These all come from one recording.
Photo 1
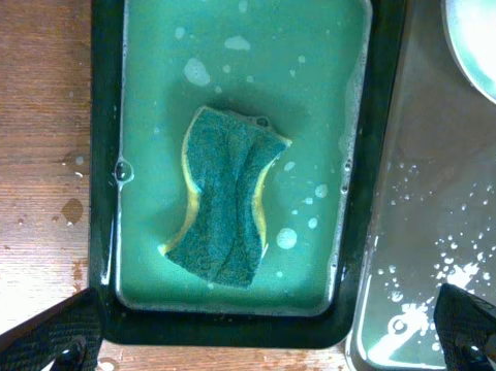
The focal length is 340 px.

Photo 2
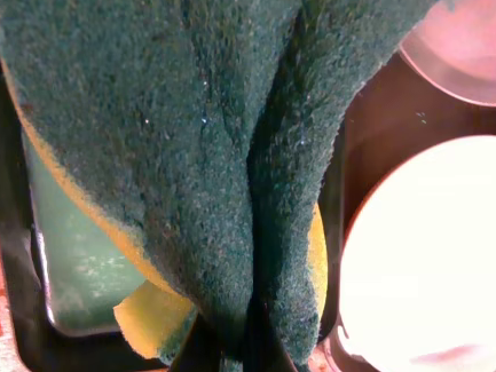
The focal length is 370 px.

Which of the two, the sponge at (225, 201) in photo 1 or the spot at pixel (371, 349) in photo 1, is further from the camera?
the spot at pixel (371, 349) in photo 1
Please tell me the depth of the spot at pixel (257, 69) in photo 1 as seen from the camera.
245 millimetres
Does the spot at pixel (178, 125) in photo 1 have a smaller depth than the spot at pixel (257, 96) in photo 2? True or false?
false
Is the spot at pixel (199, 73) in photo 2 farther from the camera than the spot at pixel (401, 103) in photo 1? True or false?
false
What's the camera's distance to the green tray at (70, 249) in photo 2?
229 millimetres
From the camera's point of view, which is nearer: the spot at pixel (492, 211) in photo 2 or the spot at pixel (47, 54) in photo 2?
the spot at pixel (47, 54) in photo 2
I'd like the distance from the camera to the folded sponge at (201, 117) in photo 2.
80 millimetres
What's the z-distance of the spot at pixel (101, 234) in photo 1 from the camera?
238 millimetres
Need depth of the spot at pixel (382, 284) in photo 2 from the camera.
275 millimetres
